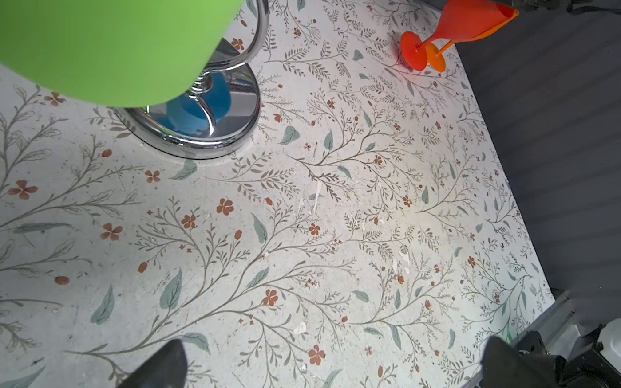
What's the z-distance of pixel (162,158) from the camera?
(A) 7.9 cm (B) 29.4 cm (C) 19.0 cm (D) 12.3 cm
(B)
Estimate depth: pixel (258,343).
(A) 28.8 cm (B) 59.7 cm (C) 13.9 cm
(A)
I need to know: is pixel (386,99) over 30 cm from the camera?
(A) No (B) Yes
(B)
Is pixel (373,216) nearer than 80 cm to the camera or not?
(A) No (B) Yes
(B)
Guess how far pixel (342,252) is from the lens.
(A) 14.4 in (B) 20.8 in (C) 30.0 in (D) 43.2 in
(A)
